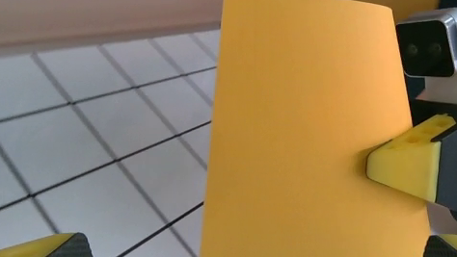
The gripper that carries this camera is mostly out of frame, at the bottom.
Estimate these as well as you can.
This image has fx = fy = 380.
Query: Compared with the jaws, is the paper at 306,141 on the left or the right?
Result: right
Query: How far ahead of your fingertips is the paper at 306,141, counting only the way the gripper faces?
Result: 124 mm
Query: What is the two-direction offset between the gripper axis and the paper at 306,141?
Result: right 30 mm; down 42 mm
